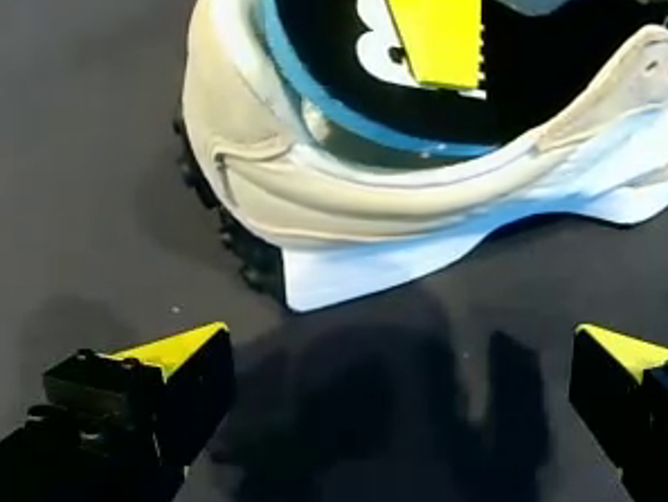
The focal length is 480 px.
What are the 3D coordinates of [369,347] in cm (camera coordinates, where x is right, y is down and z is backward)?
(1.4, 3.9, -18.9)

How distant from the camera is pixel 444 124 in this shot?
10.3 centimetres

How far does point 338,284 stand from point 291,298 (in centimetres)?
1.9

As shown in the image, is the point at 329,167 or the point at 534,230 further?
the point at 534,230

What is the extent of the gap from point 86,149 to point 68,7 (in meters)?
0.123

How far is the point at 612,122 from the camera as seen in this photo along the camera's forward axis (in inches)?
4.37

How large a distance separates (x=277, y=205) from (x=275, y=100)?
3.1 centimetres

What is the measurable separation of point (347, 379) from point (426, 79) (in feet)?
0.416

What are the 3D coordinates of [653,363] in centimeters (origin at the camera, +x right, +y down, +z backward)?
(5.8, 2.5, -7.4)

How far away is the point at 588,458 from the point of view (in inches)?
6.58

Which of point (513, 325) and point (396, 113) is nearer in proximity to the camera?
point (396, 113)

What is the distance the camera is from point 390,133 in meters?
0.098

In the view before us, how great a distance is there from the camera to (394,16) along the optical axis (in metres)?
0.096

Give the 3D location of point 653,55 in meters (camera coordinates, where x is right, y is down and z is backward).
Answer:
(0.081, -0.047, -0.093)

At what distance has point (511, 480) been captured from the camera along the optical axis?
16.9cm

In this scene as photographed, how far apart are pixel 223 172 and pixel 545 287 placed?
0.142 meters

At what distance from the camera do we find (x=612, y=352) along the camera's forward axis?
0.271 feet

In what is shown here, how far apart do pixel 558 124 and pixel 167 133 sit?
184 millimetres

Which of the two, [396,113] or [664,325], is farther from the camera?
[664,325]

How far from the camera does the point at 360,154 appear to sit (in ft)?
0.373

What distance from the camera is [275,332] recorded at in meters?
0.194
